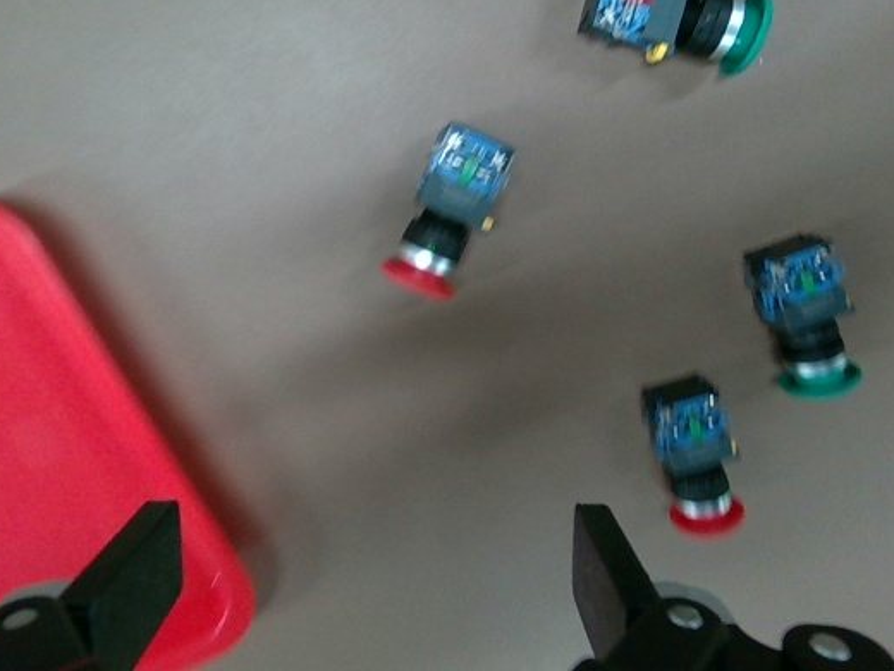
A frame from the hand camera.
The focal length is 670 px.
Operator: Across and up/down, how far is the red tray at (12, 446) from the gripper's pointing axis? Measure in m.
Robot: 0.20 m to the left, 0.05 m down
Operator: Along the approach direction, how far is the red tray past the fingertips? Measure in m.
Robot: 0.18 m
